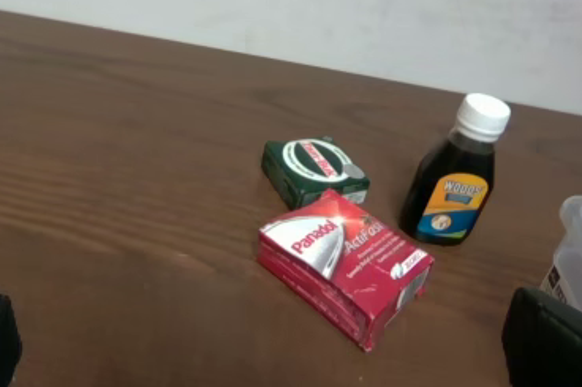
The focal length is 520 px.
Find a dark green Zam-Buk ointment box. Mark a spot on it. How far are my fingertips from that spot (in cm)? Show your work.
Where the fingertips would meet: at (244, 317), depth ≈ 9.5 cm
Dark green Zam-Buk ointment box: at (310, 168), depth ≈ 38.8 cm
Forward = object depth - fingertip depth = 38.8 - 9.5 = 29.3 cm
Right of the fingertips ≈ 4.7 cm
Down from the fingertips ≈ -0.9 cm
Total distance = √(forward² + right² + down²) = √(29.3² + 4.7² + (-0.9)²) = 29.7 cm
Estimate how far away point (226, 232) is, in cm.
35.3
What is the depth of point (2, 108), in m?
0.447
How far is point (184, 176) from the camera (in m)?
0.401
